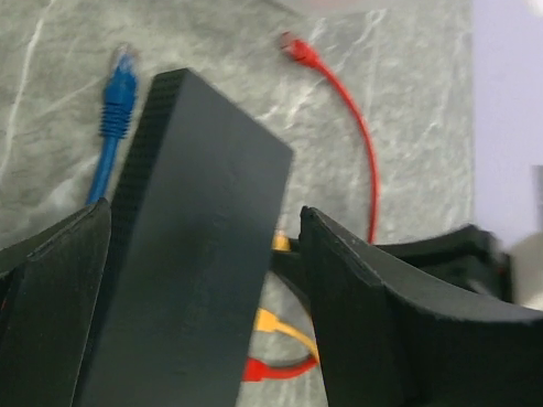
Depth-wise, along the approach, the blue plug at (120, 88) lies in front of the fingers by 0.067 meters.
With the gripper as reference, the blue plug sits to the left.
